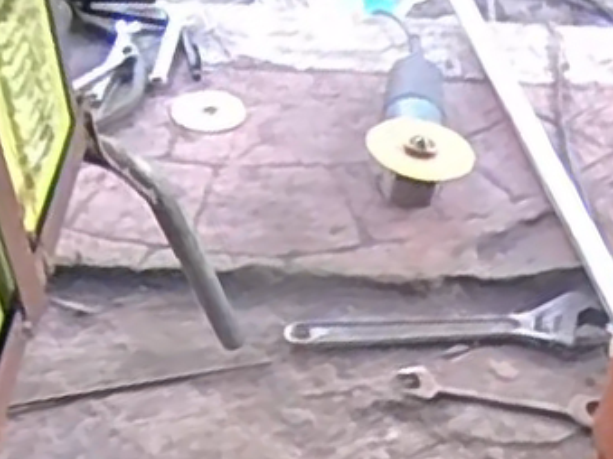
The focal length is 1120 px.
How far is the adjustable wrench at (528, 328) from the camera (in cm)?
99.4
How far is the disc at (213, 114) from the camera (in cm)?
118.6
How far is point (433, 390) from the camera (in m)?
0.93
